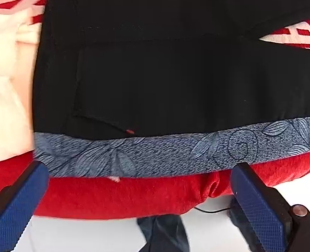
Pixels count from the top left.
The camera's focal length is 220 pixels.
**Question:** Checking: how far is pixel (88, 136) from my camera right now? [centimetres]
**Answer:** Roughly 27.0 centimetres from the viewpoint.

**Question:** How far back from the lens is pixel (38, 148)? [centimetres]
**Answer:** Approximately 25.4 centimetres.

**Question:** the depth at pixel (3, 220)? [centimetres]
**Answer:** About 6.4 centimetres.

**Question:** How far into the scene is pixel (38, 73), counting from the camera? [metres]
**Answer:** Looks like 0.270 metres.

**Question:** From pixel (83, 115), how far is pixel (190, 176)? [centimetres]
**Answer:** Around 17.3 centimetres, point to point.

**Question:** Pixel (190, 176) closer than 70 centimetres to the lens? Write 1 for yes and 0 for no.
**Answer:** 1

